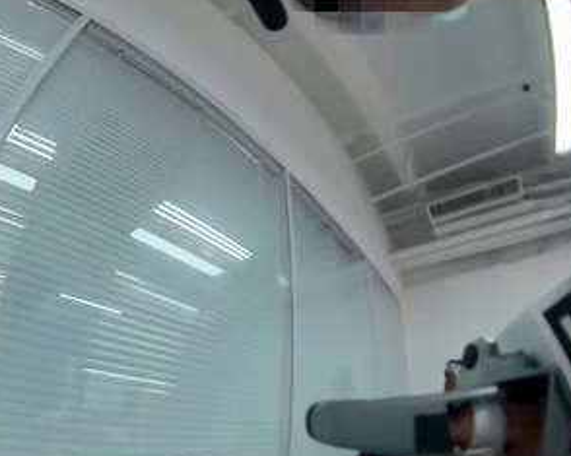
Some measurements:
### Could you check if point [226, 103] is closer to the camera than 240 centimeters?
yep

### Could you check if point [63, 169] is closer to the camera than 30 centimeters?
nope

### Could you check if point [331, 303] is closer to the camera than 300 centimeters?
yep

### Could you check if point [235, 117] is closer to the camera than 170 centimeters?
yep

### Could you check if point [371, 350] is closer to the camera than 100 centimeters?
nope

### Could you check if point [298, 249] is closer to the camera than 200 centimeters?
yep

